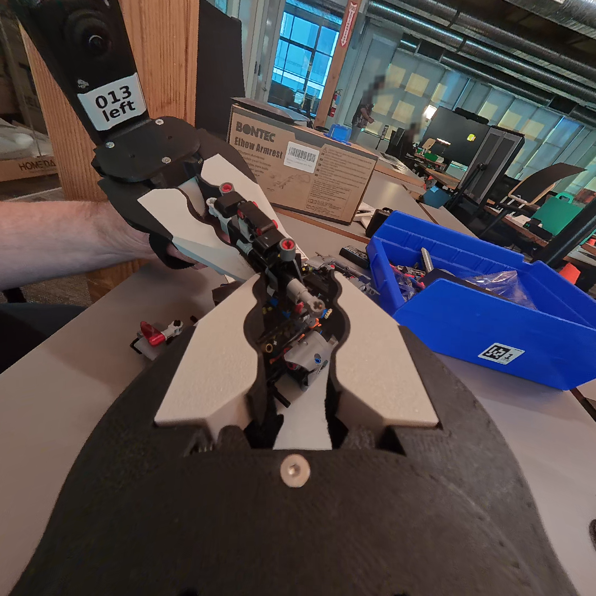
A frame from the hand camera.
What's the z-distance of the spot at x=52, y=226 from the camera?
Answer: 0.245 m
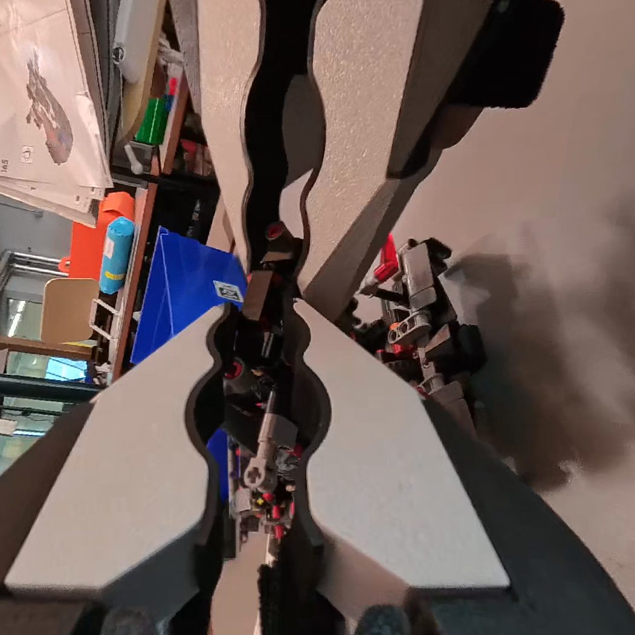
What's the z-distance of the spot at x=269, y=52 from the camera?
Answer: 0.128 m
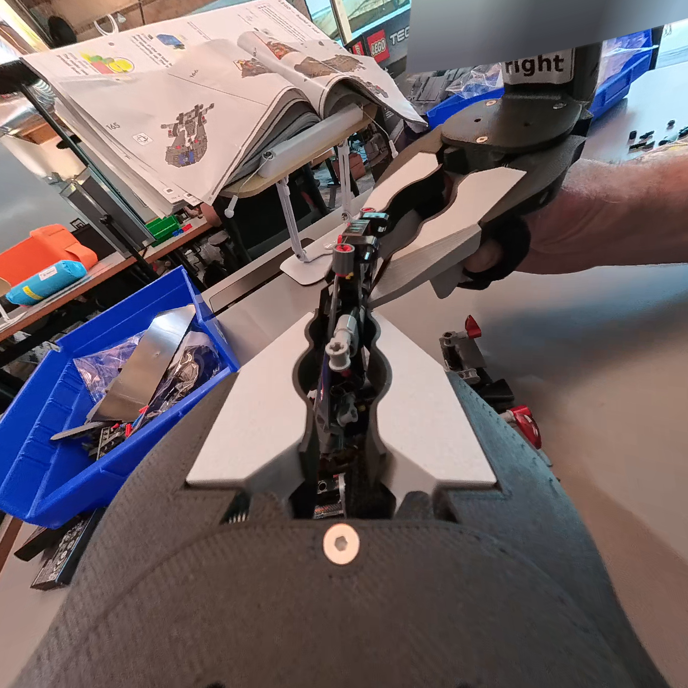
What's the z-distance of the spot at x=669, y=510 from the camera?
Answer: 0.136 m
